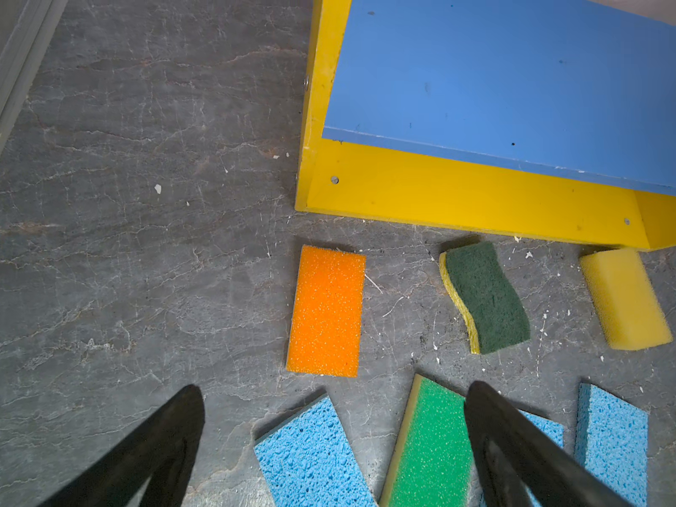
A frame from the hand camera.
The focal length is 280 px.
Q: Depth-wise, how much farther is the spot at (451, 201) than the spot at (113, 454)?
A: 289 millimetres
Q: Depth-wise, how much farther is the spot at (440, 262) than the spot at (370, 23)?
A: 116 millimetres
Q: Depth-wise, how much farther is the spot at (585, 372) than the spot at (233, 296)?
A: 56 millimetres
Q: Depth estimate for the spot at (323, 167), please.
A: 330 millimetres
